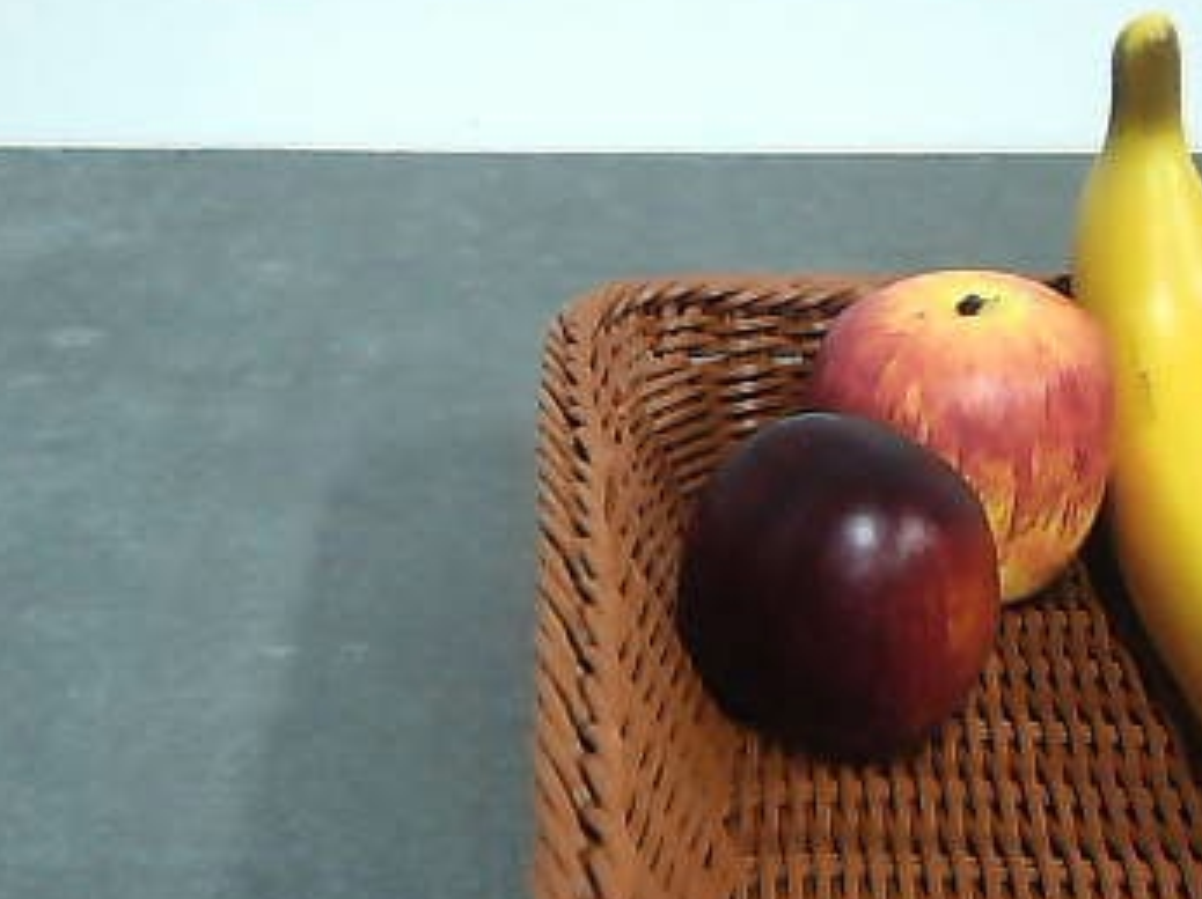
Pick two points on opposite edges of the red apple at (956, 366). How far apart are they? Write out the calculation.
Actual size ≈ 6.8 cm
Edges: (876, 288), (1097, 505)
Apparent size = sqrt((1097 - 876)^2 + (505 - 288)^2) = 310 px
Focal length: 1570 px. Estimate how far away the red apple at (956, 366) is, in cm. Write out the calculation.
Distance = focal length * actual size / apparent size = 1570 * 6.8 / 310 = 34.4 cm
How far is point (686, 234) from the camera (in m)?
0.62
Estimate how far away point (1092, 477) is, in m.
0.34
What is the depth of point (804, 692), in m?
0.31
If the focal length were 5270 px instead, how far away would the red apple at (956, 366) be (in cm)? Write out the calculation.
Distance = focal length * actual size / apparent size = 5270 * 6.8 / 310 = 115.6 cm
